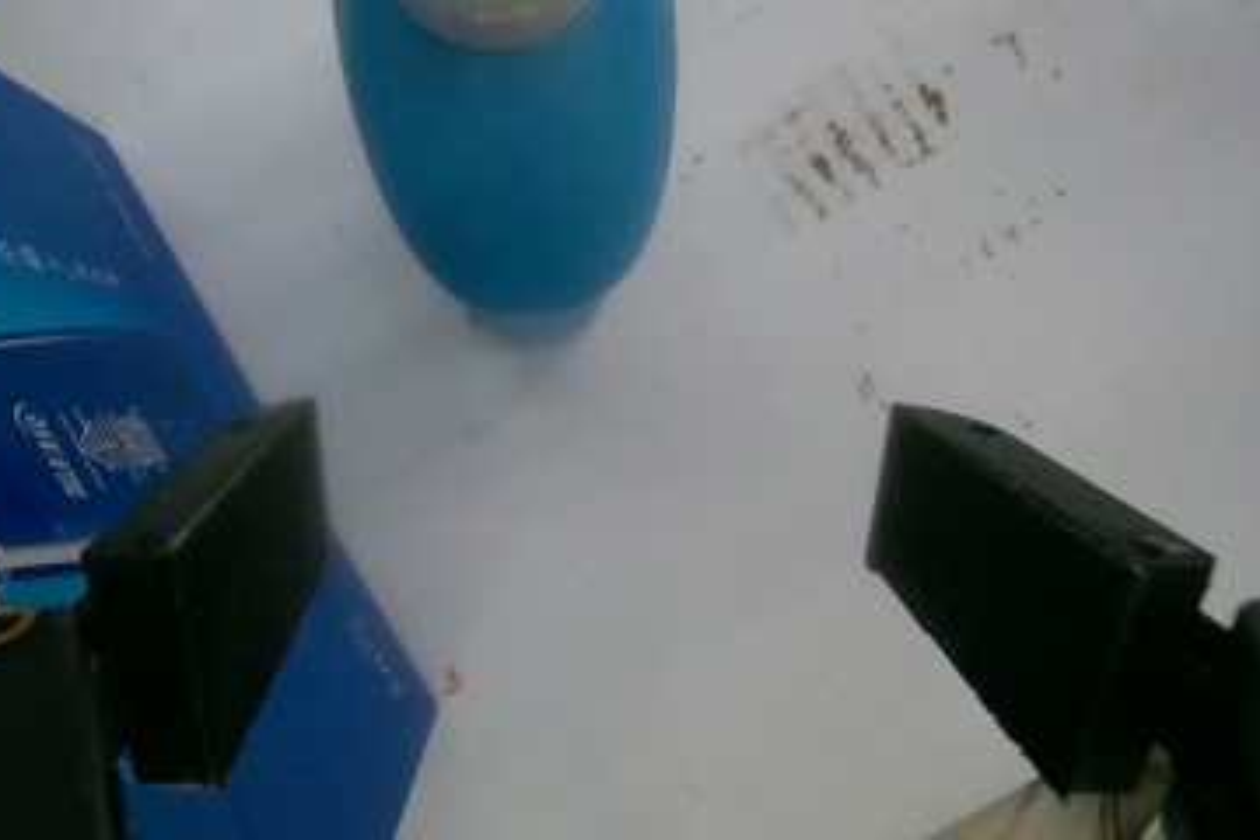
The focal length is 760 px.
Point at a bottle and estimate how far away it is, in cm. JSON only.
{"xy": [512, 148], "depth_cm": 10.6}
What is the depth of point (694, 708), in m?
0.284
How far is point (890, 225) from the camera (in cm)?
27.2
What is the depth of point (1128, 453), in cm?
27.5
